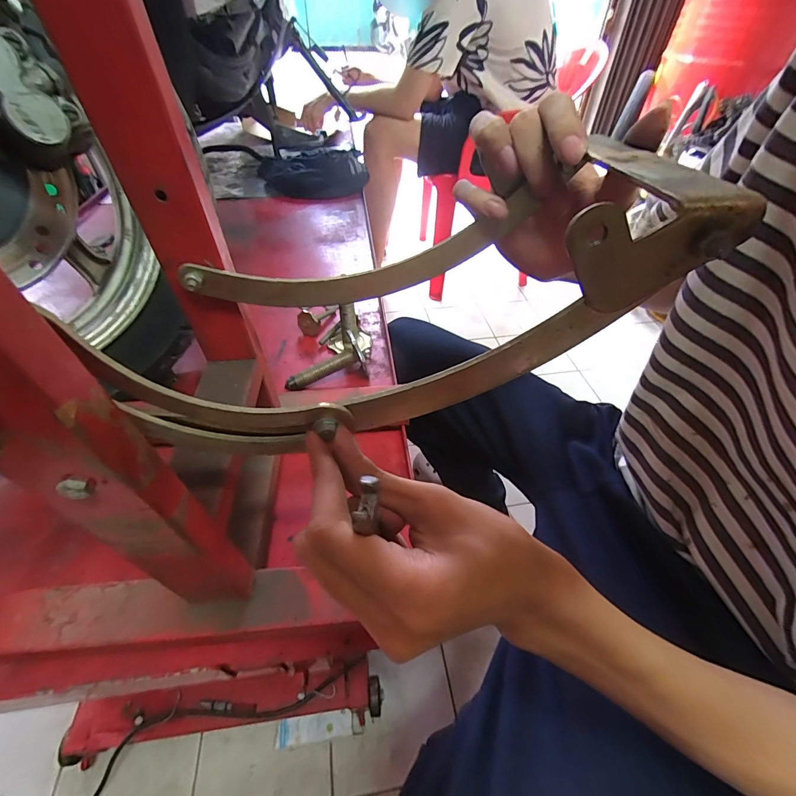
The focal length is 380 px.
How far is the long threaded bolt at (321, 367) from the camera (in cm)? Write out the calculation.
Edge pixels: (285, 388), (356, 353)
Actual span ~ 8.9 cm
Span in pixels = sqrt((356 - 285)**2 + (388 - 353)**2) = 79 px
Depth = focal length * actual span / span in pixels = 380 * 8.9 / 79 = 42.8 cm
